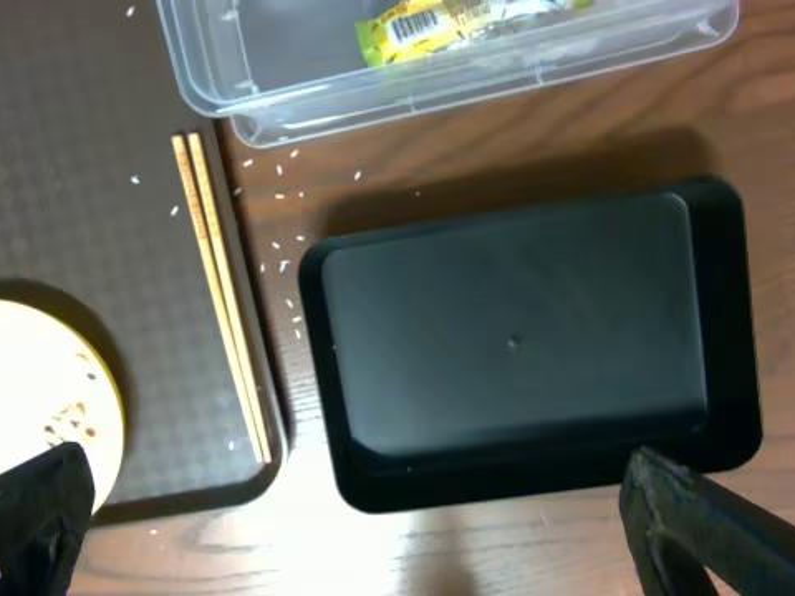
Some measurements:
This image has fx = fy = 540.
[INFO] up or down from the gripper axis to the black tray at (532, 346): down
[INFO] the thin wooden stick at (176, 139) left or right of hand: left
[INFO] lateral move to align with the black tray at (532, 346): right by 12 centimetres
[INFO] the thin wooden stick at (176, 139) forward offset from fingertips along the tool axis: 31 centimetres
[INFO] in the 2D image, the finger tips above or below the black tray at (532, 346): below
